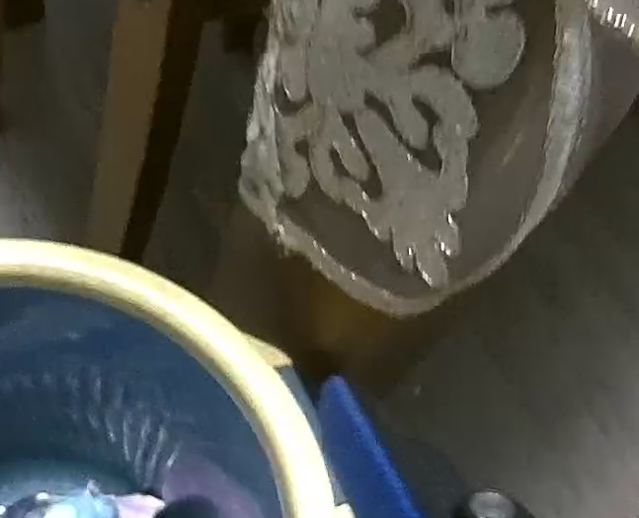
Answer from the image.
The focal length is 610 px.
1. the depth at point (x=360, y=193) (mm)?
Looks like 198 mm.
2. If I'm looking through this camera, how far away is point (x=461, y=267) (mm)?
180 mm or so.
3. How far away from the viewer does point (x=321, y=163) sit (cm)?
About 20.3 cm.
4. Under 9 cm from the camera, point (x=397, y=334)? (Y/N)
N
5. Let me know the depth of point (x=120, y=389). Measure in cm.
Approximately 31.2 cm.
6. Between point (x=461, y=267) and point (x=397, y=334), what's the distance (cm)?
About 6.0 cm apart.
